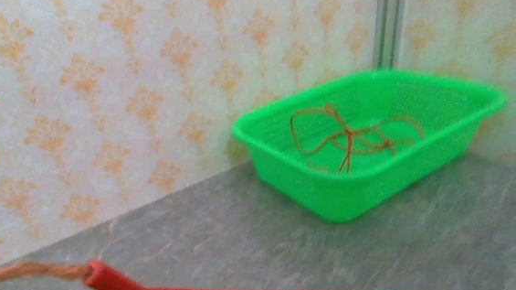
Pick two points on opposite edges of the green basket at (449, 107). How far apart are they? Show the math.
Physical size: about 37.4 cm
Edge pixels: (263, 181), (493, 88)
Size in pixels = sqrt((493 - 263)^2 + (181 - 88)^2) = 248 px
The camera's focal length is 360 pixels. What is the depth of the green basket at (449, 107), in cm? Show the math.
Depth = focal length * physical size / size in pixels = 360 * 37.4 / 248 = 54.3 cm
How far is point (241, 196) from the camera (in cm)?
57.7
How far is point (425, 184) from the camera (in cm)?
53.2
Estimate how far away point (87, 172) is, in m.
0.53
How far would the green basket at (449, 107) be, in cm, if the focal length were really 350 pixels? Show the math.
Depth = focal length * physical size / size in pixels = 350 * 37.4 / 248 = 52.8 cm
